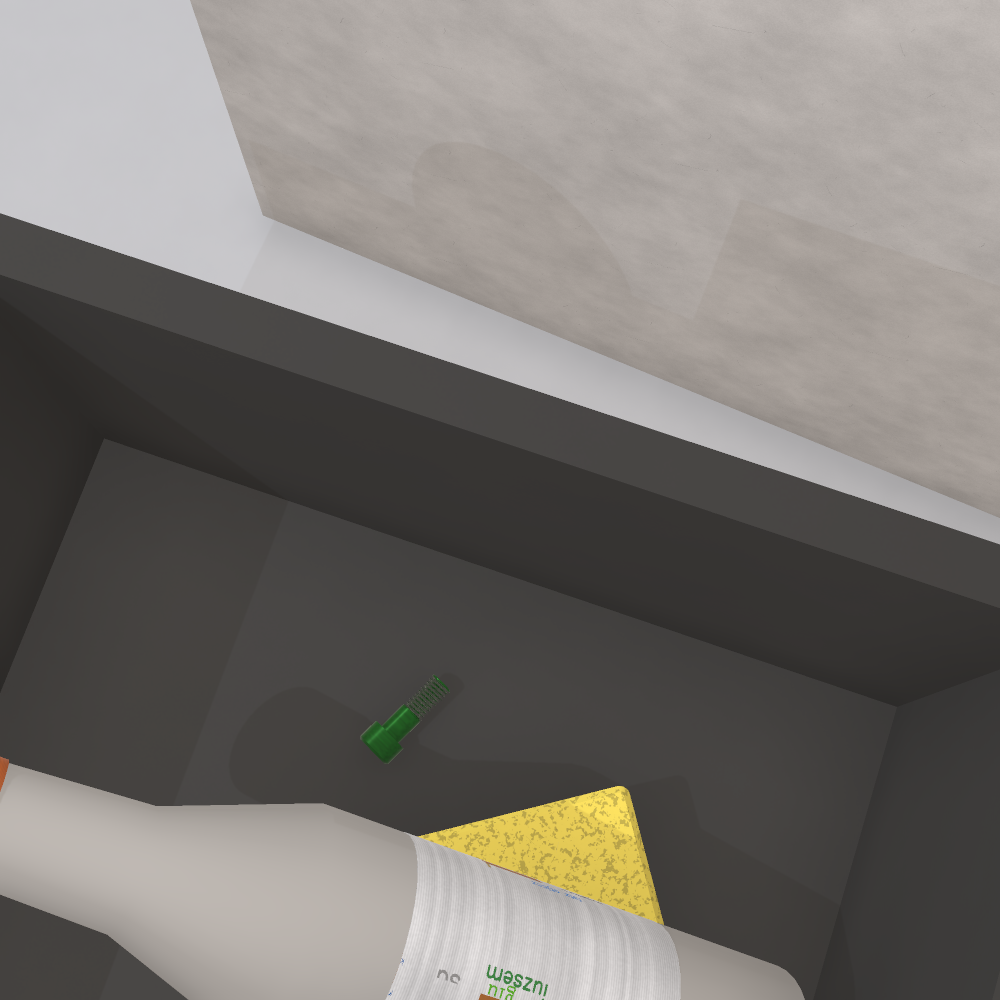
Estimate how far from the lens the spot at x=217, y=244 is. [metres] Digits only.
1.345

Nearer to camera: the spot at x=190, y=992, or the spot at x=327, y=792?
spot at x=190, y=992

nearer the camera? the spot at x=937, y=514 or the bolt at pixel x=402, y=721
bolt at pixel x=402, y=721

